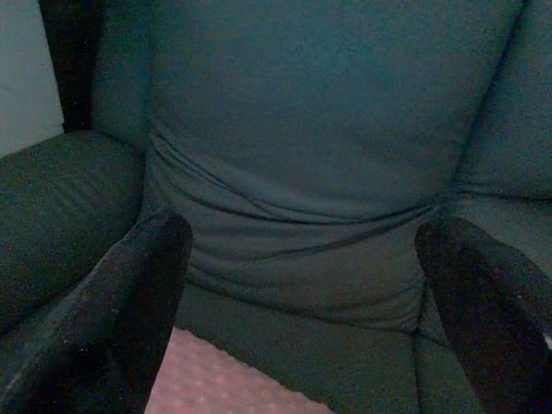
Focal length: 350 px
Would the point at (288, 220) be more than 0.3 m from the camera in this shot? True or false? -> True.
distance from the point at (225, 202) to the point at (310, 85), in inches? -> 7.8 in.
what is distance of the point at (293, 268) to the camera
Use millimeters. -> 497 mm.
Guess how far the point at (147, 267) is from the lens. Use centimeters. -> 7.2 cm.
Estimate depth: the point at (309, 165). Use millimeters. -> 465 mm.
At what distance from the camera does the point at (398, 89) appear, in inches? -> 16.4 in.
